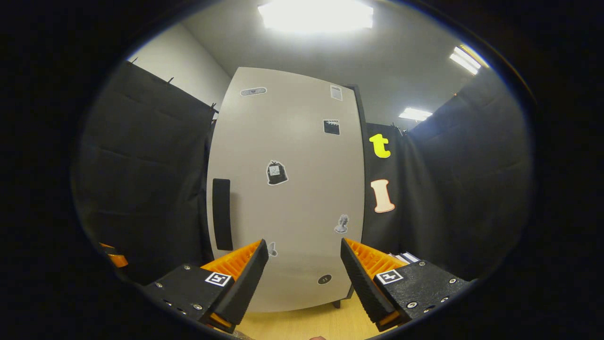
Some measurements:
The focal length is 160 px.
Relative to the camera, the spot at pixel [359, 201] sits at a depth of 337 mm.
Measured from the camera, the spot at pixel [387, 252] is 851 mm away.
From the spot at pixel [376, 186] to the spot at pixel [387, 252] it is 601 mm.
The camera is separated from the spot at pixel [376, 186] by 1058 mm.
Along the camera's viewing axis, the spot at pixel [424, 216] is 749 mm out.
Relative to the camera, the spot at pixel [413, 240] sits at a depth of 750 mm.
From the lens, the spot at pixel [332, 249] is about 309 mm away.
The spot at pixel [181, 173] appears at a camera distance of 843 mm.
